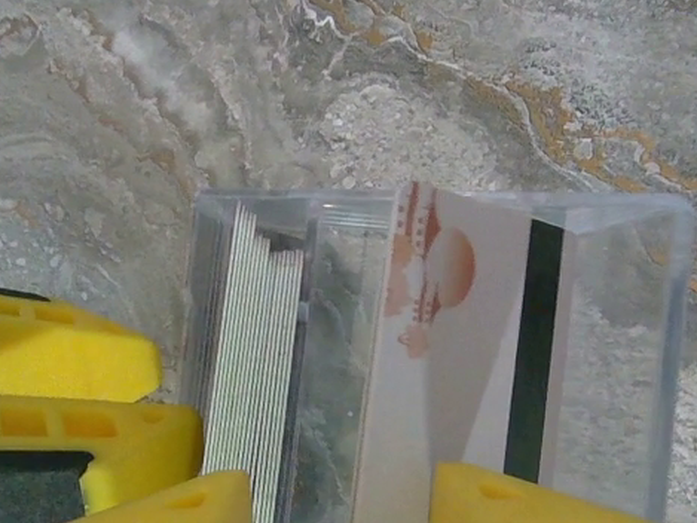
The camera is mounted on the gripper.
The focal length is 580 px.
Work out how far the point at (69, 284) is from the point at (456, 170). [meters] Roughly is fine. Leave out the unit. 0.14
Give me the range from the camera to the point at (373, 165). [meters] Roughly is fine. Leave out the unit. 0.17
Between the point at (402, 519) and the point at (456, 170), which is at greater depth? point at (456, 170)
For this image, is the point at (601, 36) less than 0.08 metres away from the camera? Nope.
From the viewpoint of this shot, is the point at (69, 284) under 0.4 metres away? Yep.
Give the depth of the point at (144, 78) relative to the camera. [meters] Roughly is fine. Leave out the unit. 0.20
